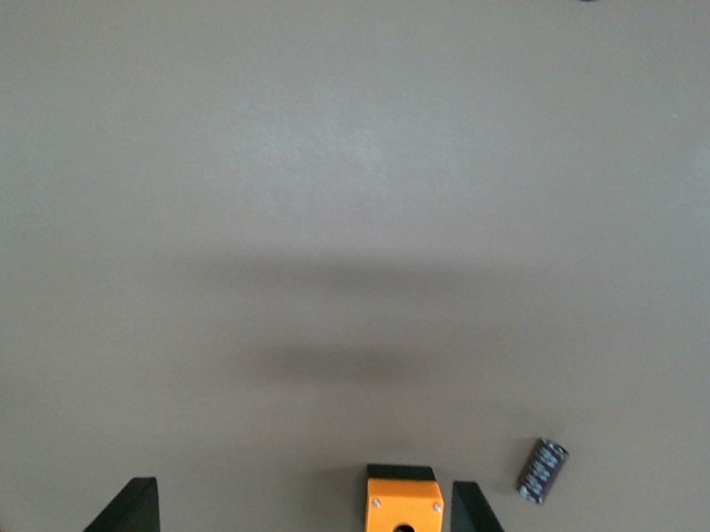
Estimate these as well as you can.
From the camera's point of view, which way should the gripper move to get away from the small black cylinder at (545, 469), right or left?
left
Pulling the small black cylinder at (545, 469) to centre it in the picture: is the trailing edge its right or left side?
right
